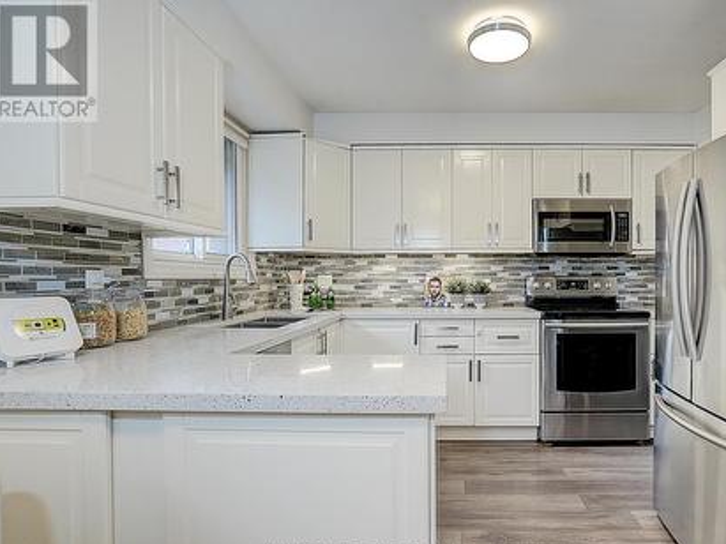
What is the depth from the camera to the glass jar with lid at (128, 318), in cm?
191.4
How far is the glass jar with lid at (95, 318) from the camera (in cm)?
171.6
